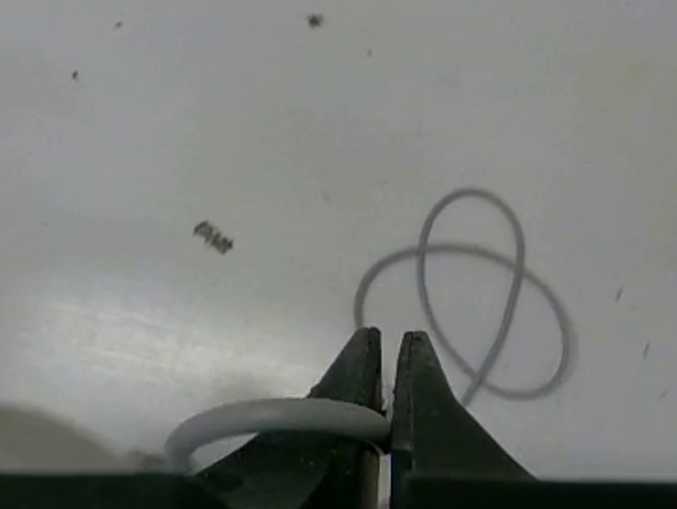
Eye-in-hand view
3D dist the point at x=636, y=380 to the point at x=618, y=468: 5.4 cm
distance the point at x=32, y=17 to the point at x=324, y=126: 23.2 cm
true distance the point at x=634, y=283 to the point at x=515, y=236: 8.1 cm
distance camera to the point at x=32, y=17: 55.1 cm
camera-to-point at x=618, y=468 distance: 42.0 cm
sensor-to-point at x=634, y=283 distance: 44.5 cm
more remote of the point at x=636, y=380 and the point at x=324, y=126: the point at x=324, y=126
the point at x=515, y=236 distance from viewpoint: 46.3 cm
